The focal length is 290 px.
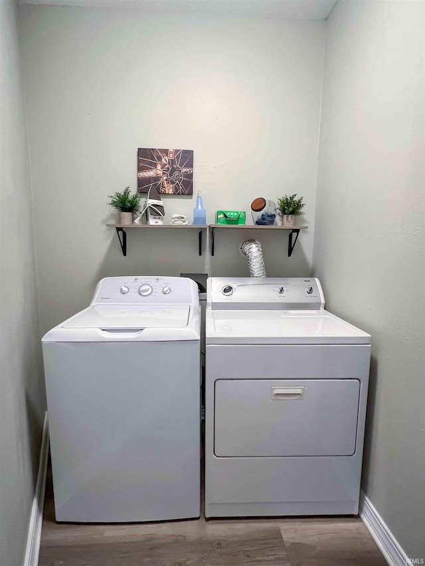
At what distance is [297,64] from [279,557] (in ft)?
8.09

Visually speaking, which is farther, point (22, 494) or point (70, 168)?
point (70, 168)

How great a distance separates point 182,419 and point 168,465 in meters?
0.21

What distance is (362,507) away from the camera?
1.27m

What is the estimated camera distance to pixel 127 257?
72.1 inches

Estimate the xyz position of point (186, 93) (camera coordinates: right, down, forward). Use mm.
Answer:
(-151, -1121, 1704)

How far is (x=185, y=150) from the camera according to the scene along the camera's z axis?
1.74 metres

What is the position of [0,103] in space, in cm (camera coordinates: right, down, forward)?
(-87, -74, 119)

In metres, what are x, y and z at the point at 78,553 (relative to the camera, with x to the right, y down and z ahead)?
(-0.52, 1.05, 1.12)

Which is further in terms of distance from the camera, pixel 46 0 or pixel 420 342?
pixel 46 0

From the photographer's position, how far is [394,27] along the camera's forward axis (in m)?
1.09

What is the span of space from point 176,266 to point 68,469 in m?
1.17

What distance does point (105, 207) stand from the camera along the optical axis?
1.77 m

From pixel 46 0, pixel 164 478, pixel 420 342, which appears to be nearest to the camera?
pixel 420 342

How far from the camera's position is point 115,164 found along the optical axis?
1.74 metres

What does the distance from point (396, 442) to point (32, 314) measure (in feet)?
5.90

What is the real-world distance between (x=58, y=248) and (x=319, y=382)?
163 centimetres

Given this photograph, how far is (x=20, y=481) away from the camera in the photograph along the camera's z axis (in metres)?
1.06

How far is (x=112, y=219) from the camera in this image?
1.78 meters

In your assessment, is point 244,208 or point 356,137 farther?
point 244,208

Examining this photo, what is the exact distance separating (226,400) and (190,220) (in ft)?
3.60

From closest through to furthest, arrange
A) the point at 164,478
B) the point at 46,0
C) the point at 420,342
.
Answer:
1. the point at 420,342
2. the point at 164,478
3. the point at 46,0

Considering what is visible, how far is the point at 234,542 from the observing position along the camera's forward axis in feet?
3.81
